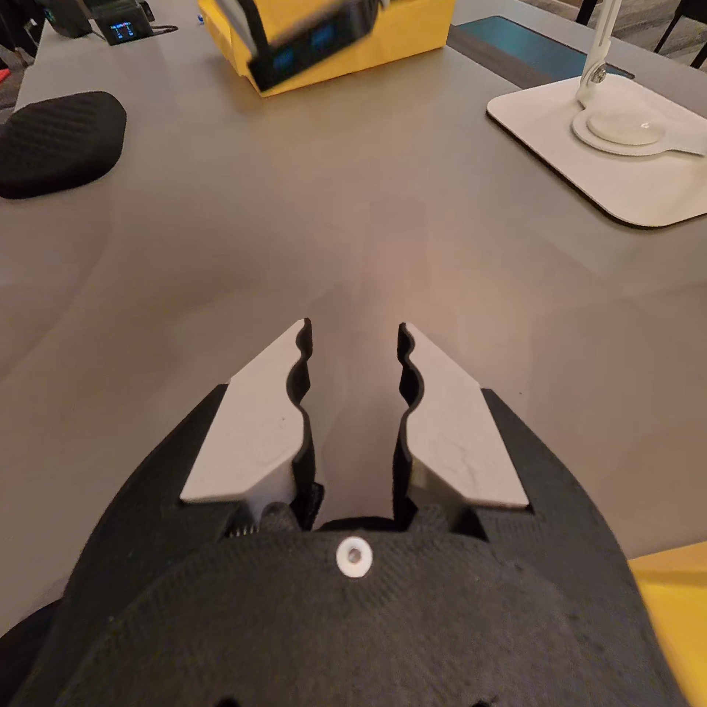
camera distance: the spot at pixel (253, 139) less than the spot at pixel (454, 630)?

no

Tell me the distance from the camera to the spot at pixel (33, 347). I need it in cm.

I'd say 21.1 cm.

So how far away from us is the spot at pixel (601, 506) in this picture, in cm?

14.4 cm, roughly.

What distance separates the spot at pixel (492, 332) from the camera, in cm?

I'd say 19.3 cm.

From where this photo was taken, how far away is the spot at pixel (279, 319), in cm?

Looks like 20.9 cm.

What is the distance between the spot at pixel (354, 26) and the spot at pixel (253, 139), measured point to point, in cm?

They're about 24.8 cm apart.

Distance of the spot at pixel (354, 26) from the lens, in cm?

I'd estimate 12.5 cm.

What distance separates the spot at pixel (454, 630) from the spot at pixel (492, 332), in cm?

Around 17.7 cm, point to point.

